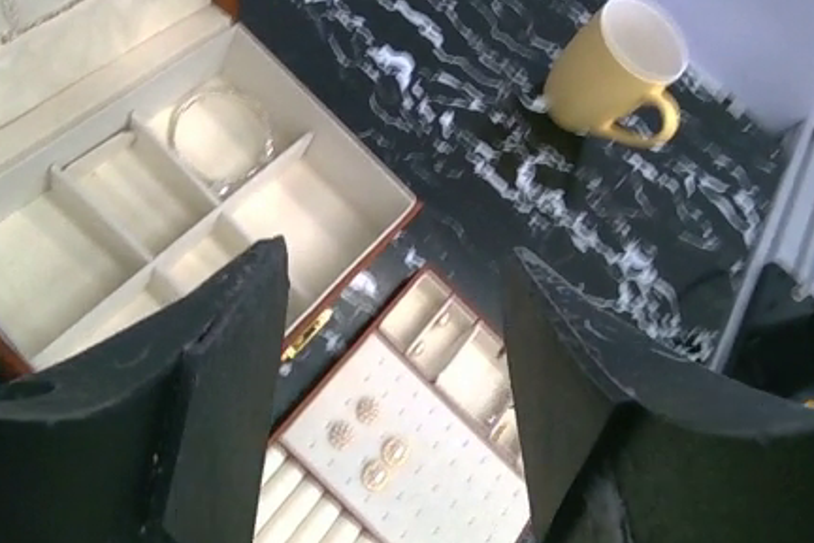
range to the cream jewelry tray @ <394, 493> from gripper tips:
0.322 m
